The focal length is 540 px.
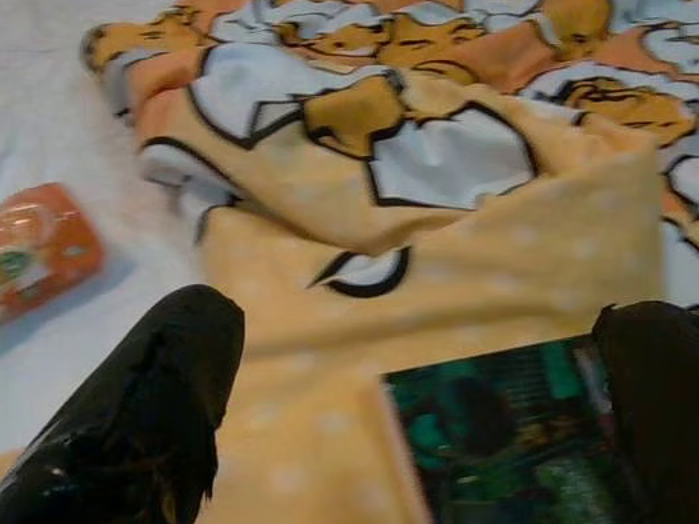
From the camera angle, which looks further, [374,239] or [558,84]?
[558,84]

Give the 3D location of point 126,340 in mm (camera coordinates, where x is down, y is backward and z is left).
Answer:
(11, -78, 32)

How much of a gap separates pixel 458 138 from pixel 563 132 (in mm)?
58

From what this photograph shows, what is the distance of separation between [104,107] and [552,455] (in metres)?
0.485

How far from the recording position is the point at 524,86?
46.3 centimetres

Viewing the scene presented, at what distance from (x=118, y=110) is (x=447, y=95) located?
252mm

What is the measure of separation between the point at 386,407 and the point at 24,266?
212mm

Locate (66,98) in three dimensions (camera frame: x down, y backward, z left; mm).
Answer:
(-156, -527, 269)

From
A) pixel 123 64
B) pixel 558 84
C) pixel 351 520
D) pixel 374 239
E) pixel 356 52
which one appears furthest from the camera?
pixel 356 52

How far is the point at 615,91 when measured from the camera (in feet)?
1.471

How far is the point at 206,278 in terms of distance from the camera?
0.972ft

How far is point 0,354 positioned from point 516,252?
263 mm

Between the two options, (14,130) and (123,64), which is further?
(14,130)

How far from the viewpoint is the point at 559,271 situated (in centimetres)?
21.8

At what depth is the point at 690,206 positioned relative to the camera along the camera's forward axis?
31.8cm

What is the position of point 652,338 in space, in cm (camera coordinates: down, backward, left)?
(1.2, -8.3, -4.9)

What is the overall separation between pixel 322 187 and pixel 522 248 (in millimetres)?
107

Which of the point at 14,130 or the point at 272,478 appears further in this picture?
the point at 14,130

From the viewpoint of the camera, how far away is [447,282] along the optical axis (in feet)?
0.698

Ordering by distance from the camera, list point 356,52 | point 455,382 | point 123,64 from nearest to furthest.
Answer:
point 455,382 < point 123,64 < point 356,52

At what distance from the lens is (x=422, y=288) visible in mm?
212

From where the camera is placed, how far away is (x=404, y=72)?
359 millimetres

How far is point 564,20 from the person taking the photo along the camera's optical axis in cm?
53.6
